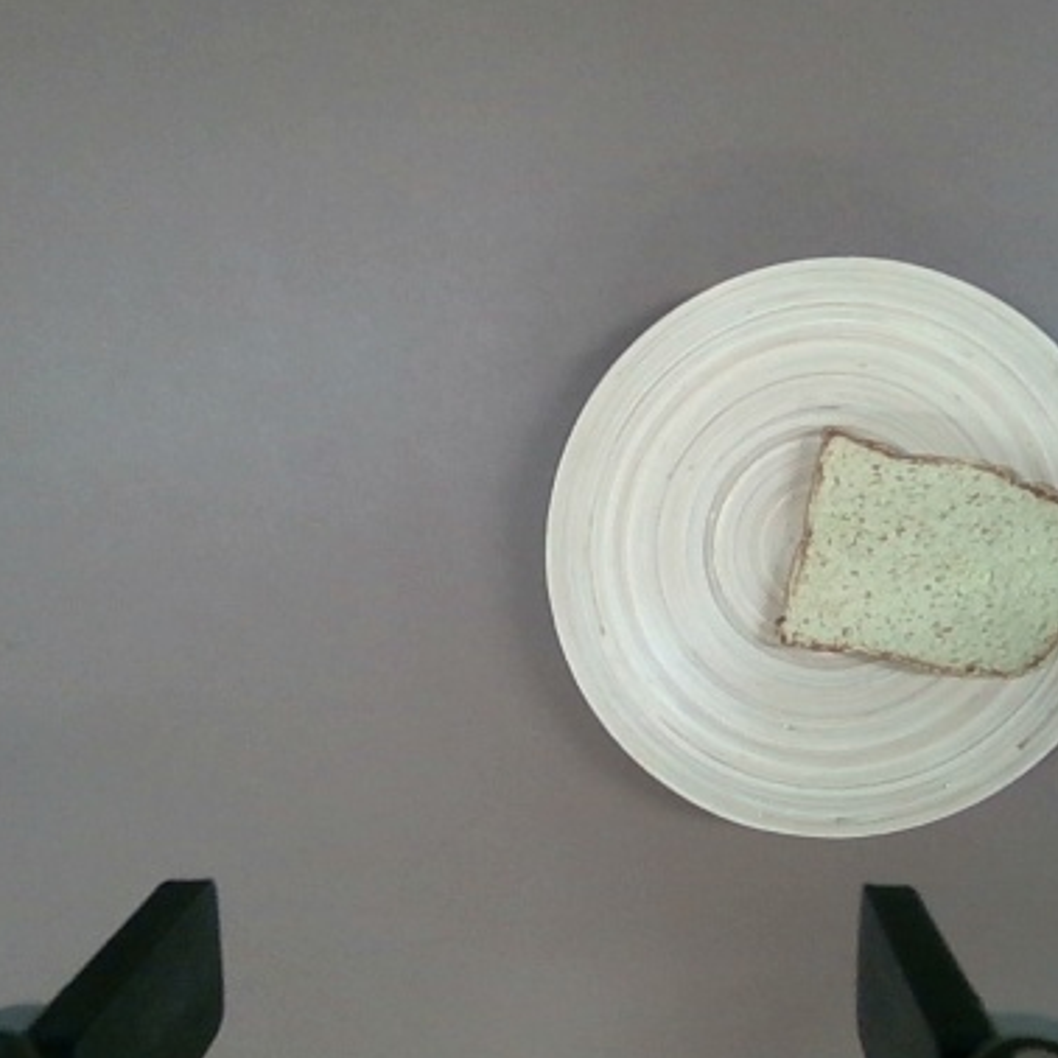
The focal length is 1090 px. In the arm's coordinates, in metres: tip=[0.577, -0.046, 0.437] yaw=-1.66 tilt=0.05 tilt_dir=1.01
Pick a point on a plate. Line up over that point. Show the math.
Plate: pixel (684, 583)
Spot straight below the gripper: (626, 604)
Gap right in the image ≈ 0.031 m
Gap up in the image ≈ 0.010 m
Image right, in the arm's axes = (cos(yaw), sin(yaw)) = (cos(-1.66), sin(-1.66)) = (-0.089, -0.996)
Image up, in the arm's axes = (-sin(yaw), cos(yaw)) = (0.996, -0.089)
Move = gap right * image right + gap up * image up = 0.031 * (-0.089, -0.996) + 0.010 * (0.996, -0.089) = (0.007, -0.032) m
Goal = tip + move = (0.577, -0.046) + (0.007, -0.032) = (0.584, -0.078) m
Distance to move = sqrt(0.007^2 + (-0.032)^2) = 0.033 m
Lined up already (within 0.02 m)? 0.033 >= 0.02, so no
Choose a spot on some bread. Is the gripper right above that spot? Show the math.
Bread: pixel (936, 594)
Spot straight below the gripper: (626, 604)
Gap right in the image ≈ 0.161 m
Gap up in the image ≈ 0.004 m
Image right, in the arm's axes = (cos(yaw), sin(yaw)) = (cos(-1.66), sin(-1.66)) = (-0.089, -0.996)
Image up, in the arm's axes = (-sin(yaw), cos(yaw)) = (0.996, -0.089)
Move = gap right * image right + gap up * image up = 0.161 * (-0.089, -0.996) + 0.004 * (0.996, -0.089) = (-0.010, -0.161) m
Goal = tip + move = (0.577, -0.046) + (-0.010, -0.161) = (0.567, -0.207) m
Distance to move = sqrt((-0.010)^2 + (-0.161)^2) = 0.161 m
Lined up (within 0.02 m)? 0.161 >= 0.02, so no
